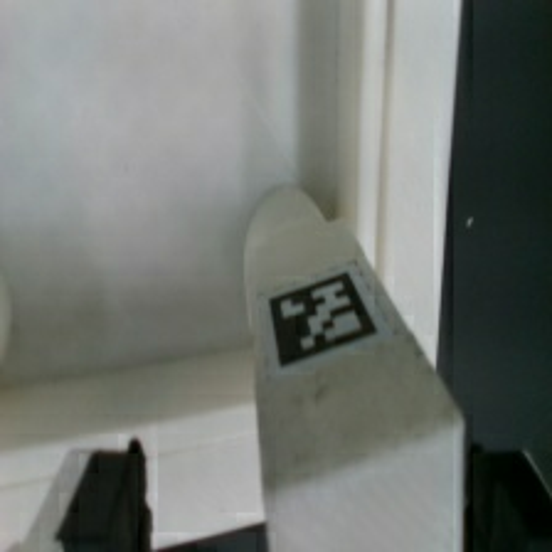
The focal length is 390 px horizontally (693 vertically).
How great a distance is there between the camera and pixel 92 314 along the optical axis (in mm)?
142

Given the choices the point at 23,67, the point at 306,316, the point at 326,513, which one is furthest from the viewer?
the point at 23,67

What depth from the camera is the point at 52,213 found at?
0.438 feet

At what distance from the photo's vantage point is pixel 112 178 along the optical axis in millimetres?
134

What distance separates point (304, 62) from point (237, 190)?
0.114 feet

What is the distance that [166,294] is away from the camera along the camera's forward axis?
0.473 ft

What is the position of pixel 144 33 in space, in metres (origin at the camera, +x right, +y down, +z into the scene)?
(-0.044, -0.044, 0.127)

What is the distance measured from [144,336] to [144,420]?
0.02 metres

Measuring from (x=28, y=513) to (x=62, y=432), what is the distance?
0.056 feet

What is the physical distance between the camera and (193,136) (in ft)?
0.45

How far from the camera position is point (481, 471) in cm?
7.8

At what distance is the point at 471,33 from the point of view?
5.72 inches

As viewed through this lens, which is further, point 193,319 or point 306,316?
point 193,319

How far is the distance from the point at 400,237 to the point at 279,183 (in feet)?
0.15

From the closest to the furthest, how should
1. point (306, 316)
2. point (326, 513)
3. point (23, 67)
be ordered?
point (326, 513)
point (306, 316)
point (23, 67)

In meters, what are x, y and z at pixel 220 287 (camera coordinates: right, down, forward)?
(-0.022, 0.003, 0.147)

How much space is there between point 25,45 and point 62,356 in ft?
0.20

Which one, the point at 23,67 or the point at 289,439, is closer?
the point at 289,439

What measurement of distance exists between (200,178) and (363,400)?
87 mm

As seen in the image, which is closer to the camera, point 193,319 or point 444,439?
point 444,439

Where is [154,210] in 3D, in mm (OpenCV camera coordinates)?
(-45, -12, 138)

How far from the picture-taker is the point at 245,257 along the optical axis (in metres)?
0.14

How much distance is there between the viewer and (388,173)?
120 millimetres
